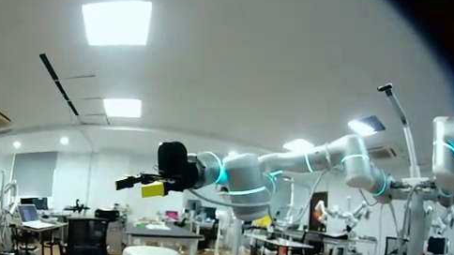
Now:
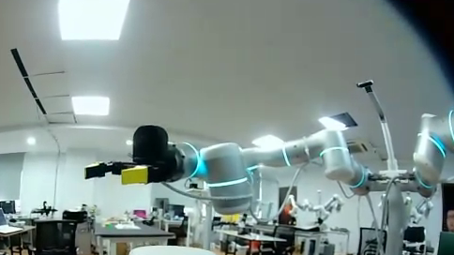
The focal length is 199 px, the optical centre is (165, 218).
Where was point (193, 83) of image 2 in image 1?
[222, 87]
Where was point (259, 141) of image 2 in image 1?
[289, 144]
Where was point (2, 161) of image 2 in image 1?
[34, 160]
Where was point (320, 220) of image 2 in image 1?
[348, 228]
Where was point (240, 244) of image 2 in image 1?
[269, 249]
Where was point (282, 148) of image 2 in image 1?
[305, 154]
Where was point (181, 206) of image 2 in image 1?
[213, 209]
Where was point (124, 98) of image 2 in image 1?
[155, 101]
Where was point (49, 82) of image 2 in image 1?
[80, 86]
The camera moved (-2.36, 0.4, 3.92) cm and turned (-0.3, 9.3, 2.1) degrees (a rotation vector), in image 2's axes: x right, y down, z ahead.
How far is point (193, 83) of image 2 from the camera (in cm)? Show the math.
In image 1: (222, 87)
Lens distortion: too large to triangulate
Depth by eye ≈ 164.4 cm
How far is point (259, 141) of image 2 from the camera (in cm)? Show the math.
In image 1: (289, 144)
Lens distortion: too large to triangulate
Depth by eye ≈ 291.5 cm
